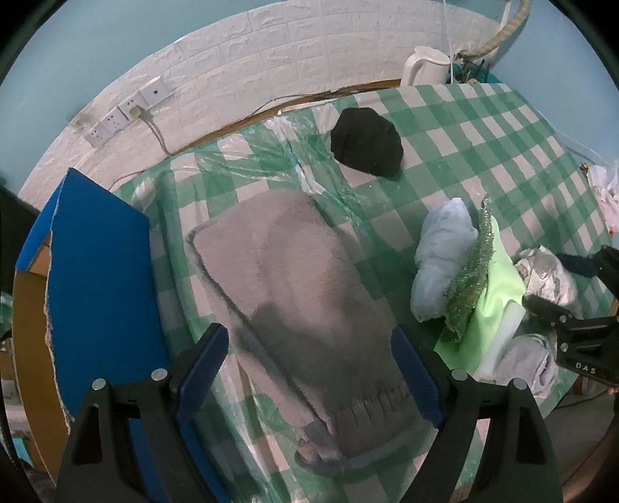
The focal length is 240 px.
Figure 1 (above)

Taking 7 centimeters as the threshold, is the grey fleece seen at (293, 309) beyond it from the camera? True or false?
True
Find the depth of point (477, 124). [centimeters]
About 21.4 centimeters
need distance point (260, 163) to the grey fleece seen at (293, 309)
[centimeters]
About 14.6 centimeters
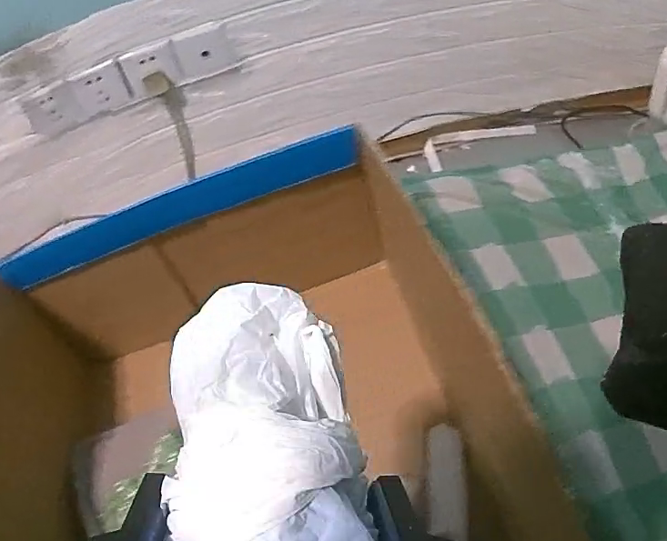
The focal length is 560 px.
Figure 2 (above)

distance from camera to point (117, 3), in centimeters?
About 69.4 centimeters
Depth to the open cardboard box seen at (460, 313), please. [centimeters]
About 21.7 centimeters
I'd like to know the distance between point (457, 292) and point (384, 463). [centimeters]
About 11.9 centimeters
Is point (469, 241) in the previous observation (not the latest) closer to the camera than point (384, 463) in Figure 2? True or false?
True
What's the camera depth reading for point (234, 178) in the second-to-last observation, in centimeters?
About 20.8 centimeters
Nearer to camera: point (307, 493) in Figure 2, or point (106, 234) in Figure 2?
Point (307, 493) in Figure 2
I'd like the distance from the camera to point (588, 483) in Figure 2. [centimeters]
About 24.6 centimeters
